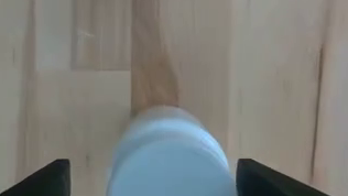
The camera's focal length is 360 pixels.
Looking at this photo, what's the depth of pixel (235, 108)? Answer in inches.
6.5 inches.
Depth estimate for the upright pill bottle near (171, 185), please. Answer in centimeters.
10.0 centimeters.
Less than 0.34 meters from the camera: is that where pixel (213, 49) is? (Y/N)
Y.
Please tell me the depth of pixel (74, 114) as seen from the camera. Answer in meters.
0.162 meters.
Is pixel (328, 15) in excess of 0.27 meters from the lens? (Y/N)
N.
